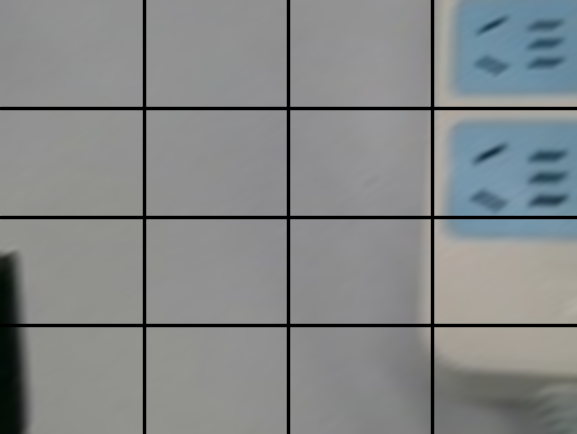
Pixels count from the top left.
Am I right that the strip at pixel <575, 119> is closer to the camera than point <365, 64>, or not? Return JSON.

{"result": true}

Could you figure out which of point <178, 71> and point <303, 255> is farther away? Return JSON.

{"result": "point <178, 71>"}

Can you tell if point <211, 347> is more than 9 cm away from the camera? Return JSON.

{"result": true}

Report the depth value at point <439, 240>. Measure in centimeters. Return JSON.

{"result_cm": 19.7}

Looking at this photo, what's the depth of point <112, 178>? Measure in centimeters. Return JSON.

{"result_cm": 26.5}

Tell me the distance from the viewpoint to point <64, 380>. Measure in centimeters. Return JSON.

{"result_cm": 23.5}

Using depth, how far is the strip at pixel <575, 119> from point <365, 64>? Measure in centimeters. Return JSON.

{"result_cm": 8.0}

